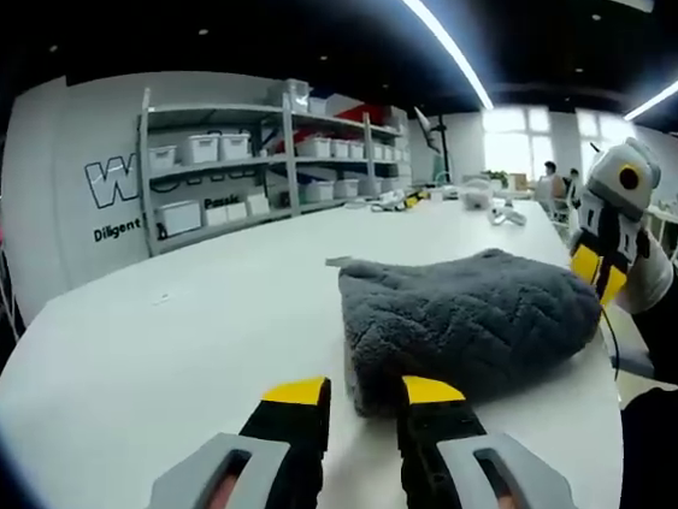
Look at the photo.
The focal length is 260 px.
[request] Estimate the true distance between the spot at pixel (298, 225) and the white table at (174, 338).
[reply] 0.8m
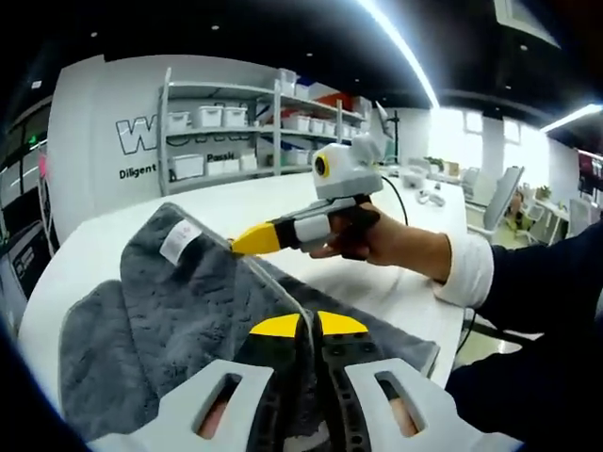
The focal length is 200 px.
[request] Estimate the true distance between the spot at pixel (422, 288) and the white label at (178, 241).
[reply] 0.3m
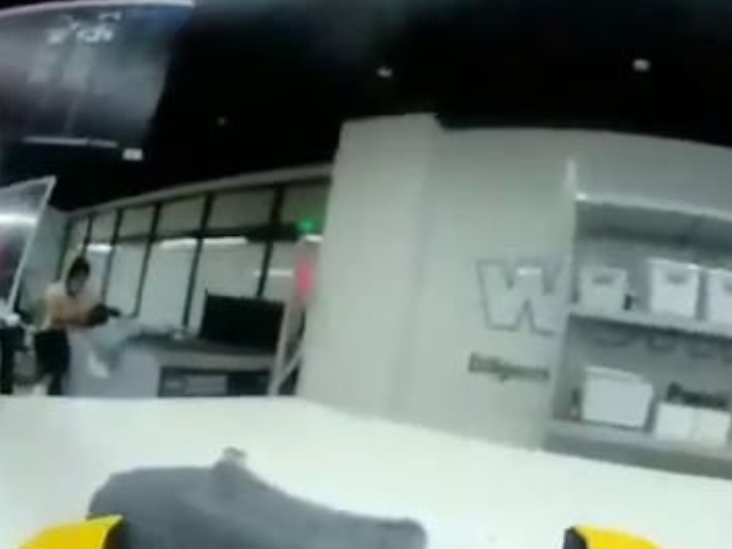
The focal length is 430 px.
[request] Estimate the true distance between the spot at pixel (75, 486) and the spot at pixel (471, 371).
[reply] 2.5m
